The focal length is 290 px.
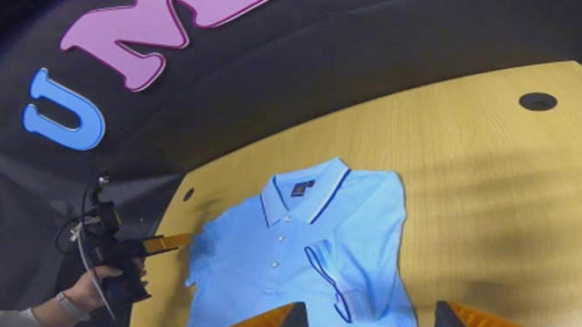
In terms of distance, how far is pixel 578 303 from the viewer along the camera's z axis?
11.8 centimetres

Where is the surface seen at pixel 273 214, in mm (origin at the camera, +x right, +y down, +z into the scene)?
(-31, 99, 481)

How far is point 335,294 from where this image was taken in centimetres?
30.3

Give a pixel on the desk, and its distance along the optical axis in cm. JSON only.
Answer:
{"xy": [550, 208], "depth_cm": 19.8}

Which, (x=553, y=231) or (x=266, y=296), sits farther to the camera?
(x=266, y=296)

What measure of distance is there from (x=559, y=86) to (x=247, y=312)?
2.127 feet

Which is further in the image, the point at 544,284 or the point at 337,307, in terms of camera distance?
the point at 337,307

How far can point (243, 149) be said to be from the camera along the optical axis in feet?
2.62

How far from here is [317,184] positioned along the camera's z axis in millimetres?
451

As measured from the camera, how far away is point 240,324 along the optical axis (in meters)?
0.11

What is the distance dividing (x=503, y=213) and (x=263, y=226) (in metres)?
0.38

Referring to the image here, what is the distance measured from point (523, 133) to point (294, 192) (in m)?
0.38

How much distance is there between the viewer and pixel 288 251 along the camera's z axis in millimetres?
405

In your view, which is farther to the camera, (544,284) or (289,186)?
(289,186)

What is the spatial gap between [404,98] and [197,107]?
0.43m

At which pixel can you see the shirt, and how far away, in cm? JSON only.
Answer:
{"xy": [294, 270], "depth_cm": 37.5}

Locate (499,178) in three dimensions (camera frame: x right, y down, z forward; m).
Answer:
(0.243, 0.014, 0.265)

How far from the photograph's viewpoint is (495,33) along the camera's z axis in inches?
13.00

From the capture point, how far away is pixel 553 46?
0.30 metres
